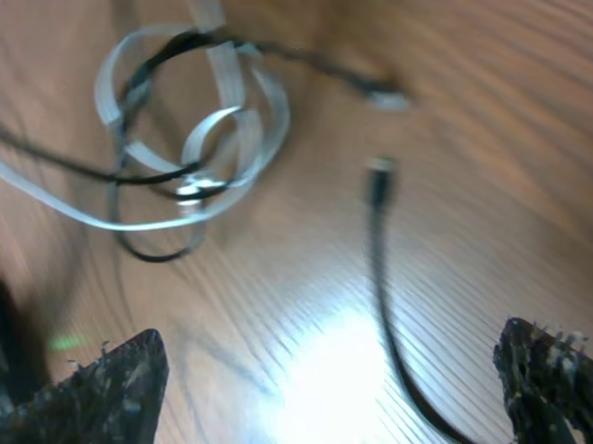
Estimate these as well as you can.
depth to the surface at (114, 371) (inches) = 3
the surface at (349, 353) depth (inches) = 9
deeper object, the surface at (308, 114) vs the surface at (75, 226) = surface at (75, 226)
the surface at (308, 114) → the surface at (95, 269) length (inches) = 10
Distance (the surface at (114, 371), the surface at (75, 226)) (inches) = 14
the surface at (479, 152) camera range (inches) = 8
